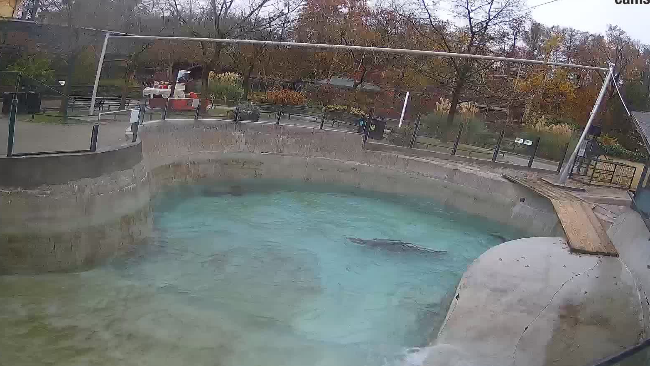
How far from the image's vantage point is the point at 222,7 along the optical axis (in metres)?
23.1

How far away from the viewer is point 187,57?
87.3 feet

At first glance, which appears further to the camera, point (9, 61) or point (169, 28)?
point (169, 28)

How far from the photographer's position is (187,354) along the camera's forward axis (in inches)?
276

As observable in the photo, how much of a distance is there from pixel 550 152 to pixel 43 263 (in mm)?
16595

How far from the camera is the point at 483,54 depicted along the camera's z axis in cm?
2568

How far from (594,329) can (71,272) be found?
24.8ft

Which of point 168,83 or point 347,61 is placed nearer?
point 168,83

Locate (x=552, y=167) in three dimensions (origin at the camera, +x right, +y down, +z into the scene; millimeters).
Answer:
(7495, -505, 18404)

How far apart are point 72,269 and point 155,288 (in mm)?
1411

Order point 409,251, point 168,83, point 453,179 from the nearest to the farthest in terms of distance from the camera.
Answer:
point 409,251
point 453,179
point 168,83

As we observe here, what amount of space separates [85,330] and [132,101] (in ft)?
39.6

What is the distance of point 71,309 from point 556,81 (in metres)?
29.7

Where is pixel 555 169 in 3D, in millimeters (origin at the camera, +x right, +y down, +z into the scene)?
(7499, -445, 18155)

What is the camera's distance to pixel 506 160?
18051mm

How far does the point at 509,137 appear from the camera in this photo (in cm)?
1871

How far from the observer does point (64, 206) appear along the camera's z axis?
8.94 metres

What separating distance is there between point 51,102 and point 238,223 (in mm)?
5148

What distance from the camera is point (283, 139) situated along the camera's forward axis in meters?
18.2

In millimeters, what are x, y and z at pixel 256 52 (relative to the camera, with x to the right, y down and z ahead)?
(-3452, -6512, 27345)

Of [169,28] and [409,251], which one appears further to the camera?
[169,28]

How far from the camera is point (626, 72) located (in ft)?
104

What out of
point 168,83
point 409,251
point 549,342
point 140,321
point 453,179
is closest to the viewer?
point 549,342
